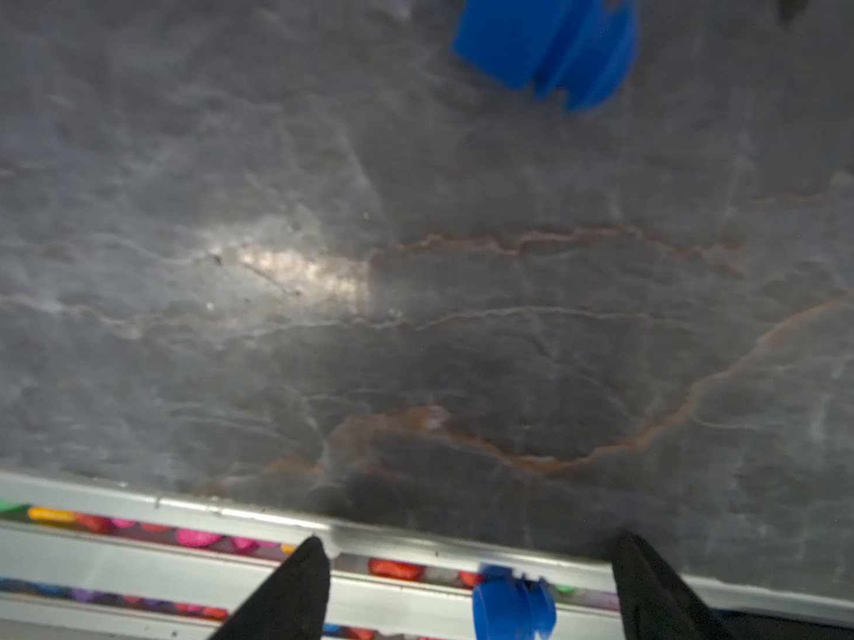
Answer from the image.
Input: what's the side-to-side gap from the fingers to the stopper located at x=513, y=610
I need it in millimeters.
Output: right 10 millimeters
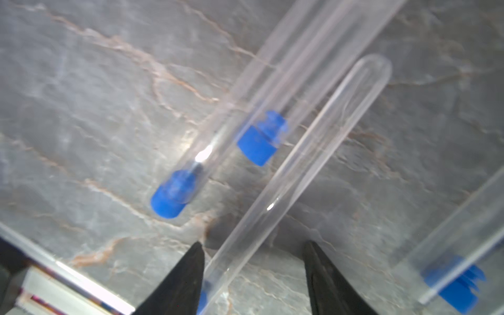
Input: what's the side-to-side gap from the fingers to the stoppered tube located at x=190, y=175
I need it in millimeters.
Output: left 33 millimeters
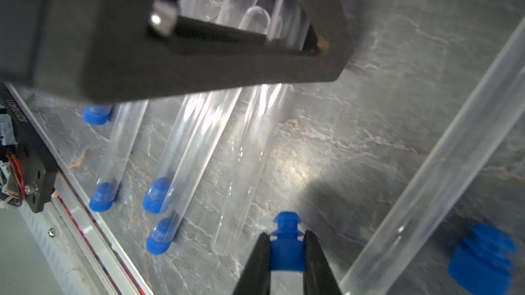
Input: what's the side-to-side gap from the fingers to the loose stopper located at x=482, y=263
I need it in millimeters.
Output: right 66 millimeters
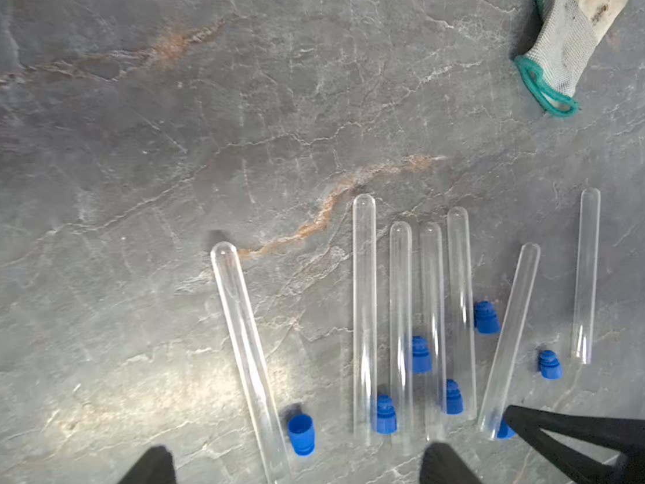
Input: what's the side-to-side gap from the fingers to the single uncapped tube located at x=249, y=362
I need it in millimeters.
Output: left 22 millimeters
